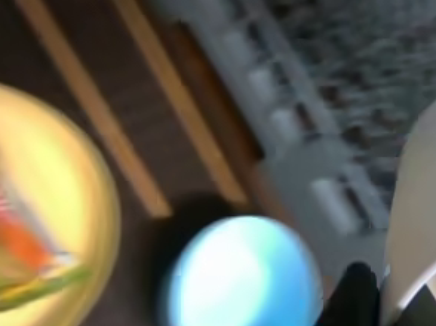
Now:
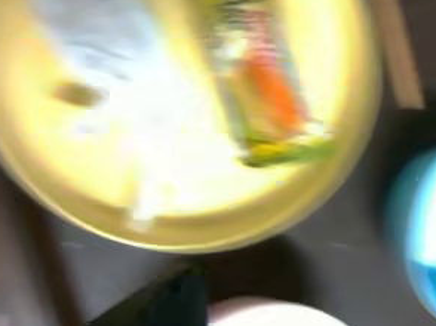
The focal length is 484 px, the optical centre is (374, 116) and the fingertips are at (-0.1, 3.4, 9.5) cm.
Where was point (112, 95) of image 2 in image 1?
out of view
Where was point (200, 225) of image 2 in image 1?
out of view
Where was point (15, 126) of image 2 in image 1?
out of view
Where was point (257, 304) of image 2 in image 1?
out of view
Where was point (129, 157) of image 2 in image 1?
out of view
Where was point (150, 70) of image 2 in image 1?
out of view
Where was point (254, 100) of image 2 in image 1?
out of view
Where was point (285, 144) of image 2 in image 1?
[35, 281]
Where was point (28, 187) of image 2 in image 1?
out of view
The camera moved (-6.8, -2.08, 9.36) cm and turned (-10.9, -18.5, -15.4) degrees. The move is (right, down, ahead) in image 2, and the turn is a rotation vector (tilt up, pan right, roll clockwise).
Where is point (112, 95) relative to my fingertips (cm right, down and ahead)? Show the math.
In image 1: out of view, so can't triangulate
Depth by eye ≈ 22.7 cm
Right of the camera = (x - centre x) * depth / focal length = (112 - 374) * 22.7 / 484 = -12.3 cm
Down from the camera = (y - centre y) * depth / focal length = (95 - 116) * 22.7 / 484 = -1.0 cm
Offset = (right, down, depth) - fingertips = (-12.3, -1.0, 22.7) - (-0.1, 3.4, 9.5) = (-12.2, -4.4, 13.2) cm
Would the fingertips close on that exact spot? no
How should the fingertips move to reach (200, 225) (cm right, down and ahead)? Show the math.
In image 1: out of view, so can't triangulate
Depth by eye ≈ 24.6 cm
Right of the camera = (x - centre x) * depth / focal length = (200 - 374) * 24.6 / 484 = -8.8 cm
Down from the camera = (y - centre y) * depth / focal length = (225 - 116) * 24.6 / 484 = 5.5 cm
Offset = (right, down, depth) - fingertips = (-8.8, 5.5, 24.6) - (-0.1, 3.4, 9.5) = (-8.7, 2.1, 15.1) cm
Would the fingertips close on that exact spot? no
